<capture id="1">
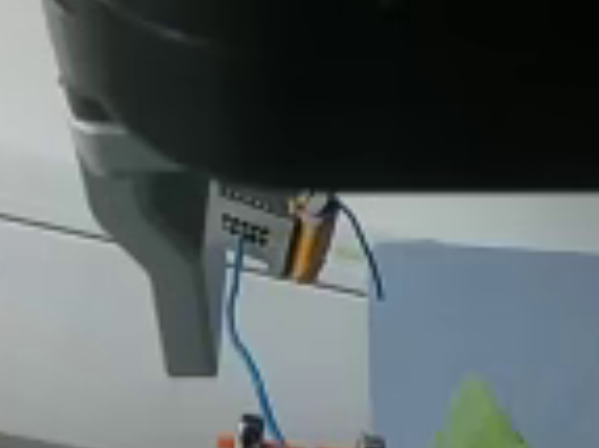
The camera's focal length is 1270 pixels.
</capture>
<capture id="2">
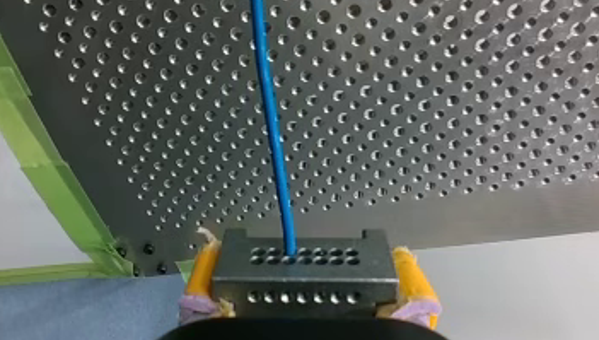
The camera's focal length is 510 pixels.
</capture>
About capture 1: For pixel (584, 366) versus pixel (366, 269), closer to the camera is pixel (584, 366).
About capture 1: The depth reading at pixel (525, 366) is 999 mm.
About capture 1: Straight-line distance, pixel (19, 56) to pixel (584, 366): 691 mm.
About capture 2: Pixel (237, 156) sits 414 mm from the camera.
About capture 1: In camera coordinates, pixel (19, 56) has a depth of 1356 mm.
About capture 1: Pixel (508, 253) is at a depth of 1162 mm.
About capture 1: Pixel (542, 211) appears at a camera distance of 1293 mm.
